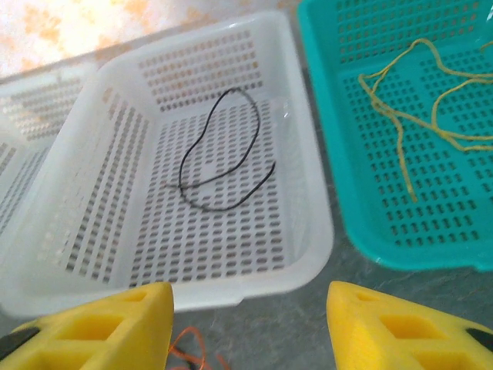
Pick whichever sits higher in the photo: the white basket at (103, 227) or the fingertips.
the white basket at (103, 227)
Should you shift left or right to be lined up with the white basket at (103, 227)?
left
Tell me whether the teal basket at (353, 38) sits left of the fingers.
no
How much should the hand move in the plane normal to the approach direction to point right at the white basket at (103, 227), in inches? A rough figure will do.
left 6; down 5
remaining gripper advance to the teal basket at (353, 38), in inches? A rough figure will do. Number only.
14
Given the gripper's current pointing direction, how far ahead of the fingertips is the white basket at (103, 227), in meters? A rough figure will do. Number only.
0.21
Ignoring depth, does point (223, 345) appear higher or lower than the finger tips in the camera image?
lower
